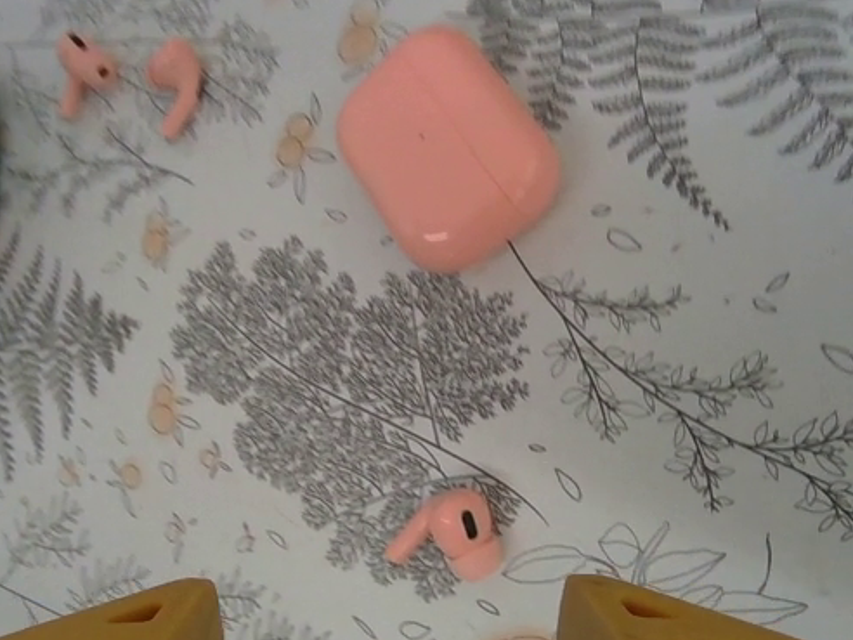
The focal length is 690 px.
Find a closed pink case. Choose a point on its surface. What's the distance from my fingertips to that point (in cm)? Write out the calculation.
Where the fingertips would meet: pixel (391, 611), depth: about 9.4 cm
Closed pink case: pixel (449, 143), depth: about 16.1 cm
Forward = object depth - fingertip depth = 16.1 - 9.4 = 6.7 cm
Right of the fingertips: about 1.4 cm
Down from the fingertips: about -8.6 cm
Straight-line distance = sqrt(forward^2 + right^2 + down^2) = sqrt(6.7^2 + 1.4^2 + (-8.6)^2) = 11.0 cm
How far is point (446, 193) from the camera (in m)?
0.161
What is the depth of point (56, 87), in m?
0.268
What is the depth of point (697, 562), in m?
0.149
